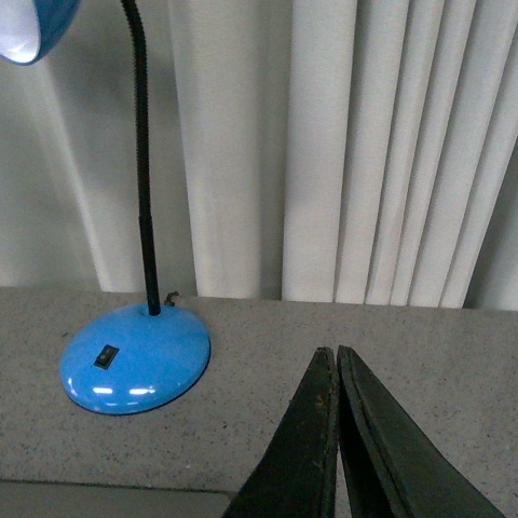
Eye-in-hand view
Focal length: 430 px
- true width of the glossy blue disc at (132, 360) (m): 0.14
- depth to the small black switch at (108, 353) (m): 0.38
- the glossy blue disc at (132, 360) camera distance (m): 0.38
